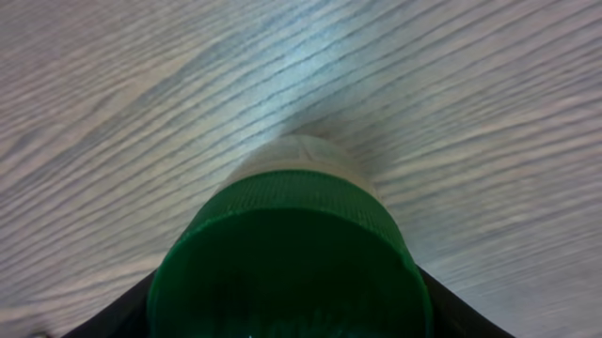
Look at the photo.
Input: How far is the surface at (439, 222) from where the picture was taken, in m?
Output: 0.214 m
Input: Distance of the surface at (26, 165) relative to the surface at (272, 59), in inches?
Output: 8.1 in
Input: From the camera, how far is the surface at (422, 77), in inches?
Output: 7.8 in
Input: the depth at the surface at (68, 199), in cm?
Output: 23.4 cm
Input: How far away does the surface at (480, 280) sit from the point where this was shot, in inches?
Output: 8.6 in
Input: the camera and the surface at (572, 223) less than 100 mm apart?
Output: No
